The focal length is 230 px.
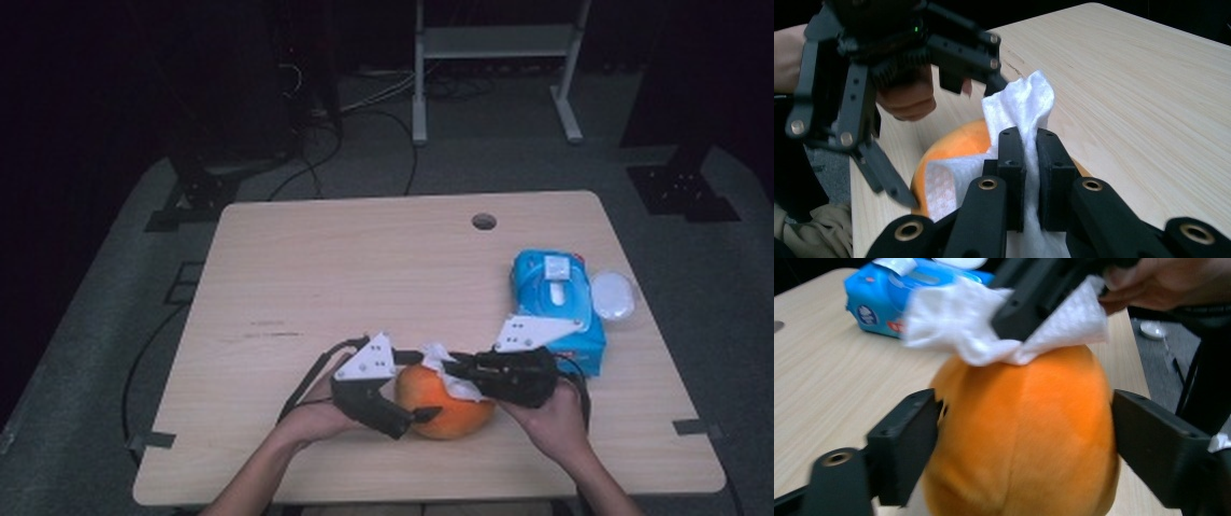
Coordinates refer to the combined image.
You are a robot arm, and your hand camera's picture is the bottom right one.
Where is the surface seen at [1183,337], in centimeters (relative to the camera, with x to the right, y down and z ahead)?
(111.8, -30.5, 143.6)

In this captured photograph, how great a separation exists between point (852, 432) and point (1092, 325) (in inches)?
8.60

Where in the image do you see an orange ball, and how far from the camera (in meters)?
(1027, 436), 0.085 meters

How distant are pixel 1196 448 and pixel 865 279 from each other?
0.351 m

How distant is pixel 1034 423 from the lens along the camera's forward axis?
87 mm

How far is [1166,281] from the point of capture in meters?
0.159

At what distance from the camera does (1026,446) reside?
0.076m

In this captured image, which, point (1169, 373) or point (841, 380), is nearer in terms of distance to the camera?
point (841, 380)

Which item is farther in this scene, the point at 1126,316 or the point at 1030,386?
the point at 1126,316

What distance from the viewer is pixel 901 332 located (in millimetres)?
297

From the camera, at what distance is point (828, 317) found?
358 millimetres

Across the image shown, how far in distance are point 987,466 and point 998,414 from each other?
20 millimetres

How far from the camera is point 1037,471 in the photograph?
0.072m

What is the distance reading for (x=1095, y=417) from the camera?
8.1 centimetres

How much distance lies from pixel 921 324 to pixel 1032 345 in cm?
4.2

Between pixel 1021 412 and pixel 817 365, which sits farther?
pixel 817 365

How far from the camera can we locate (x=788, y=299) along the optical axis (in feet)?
1.333

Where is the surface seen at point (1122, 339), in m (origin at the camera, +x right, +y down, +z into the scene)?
(0.163, -0.065, 0.316)
